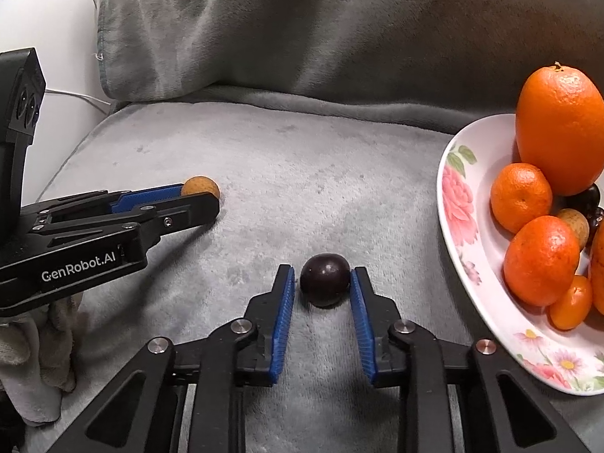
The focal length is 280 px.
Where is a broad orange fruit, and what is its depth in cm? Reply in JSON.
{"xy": [540, 262], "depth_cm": 8.2}
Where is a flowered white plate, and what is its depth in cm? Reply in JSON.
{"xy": [476, 161], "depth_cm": 13.7}
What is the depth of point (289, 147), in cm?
19.7
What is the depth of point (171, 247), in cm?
15.4
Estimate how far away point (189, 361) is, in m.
0.064
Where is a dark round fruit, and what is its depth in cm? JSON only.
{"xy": [325, 278], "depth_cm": 11.4}
